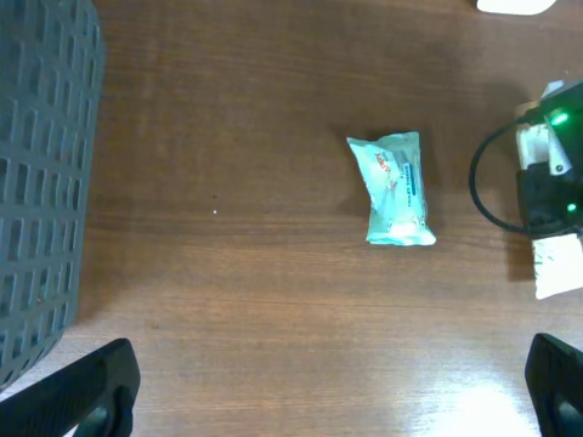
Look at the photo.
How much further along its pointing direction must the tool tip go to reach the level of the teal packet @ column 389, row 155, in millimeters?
317 mm.
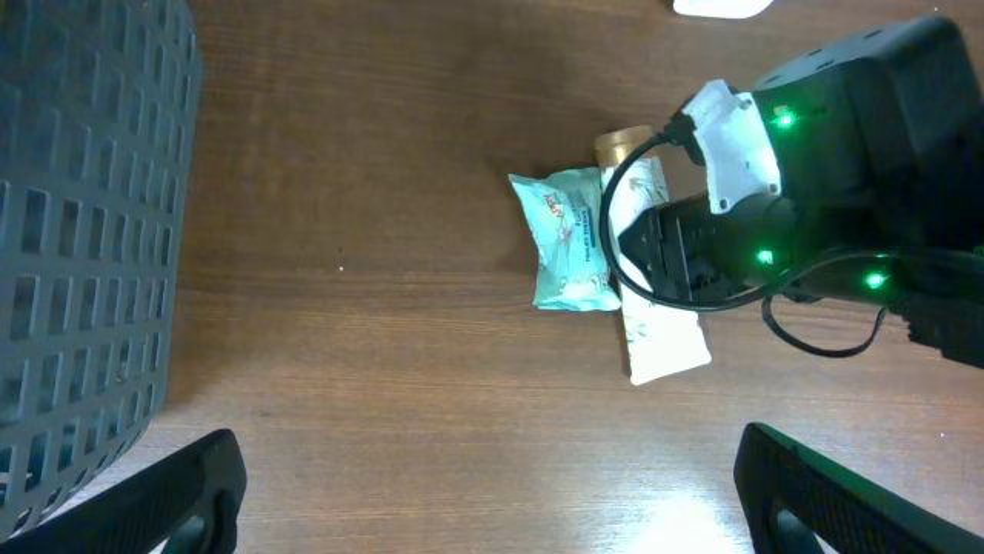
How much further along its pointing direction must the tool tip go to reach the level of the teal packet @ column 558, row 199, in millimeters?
316 mm.
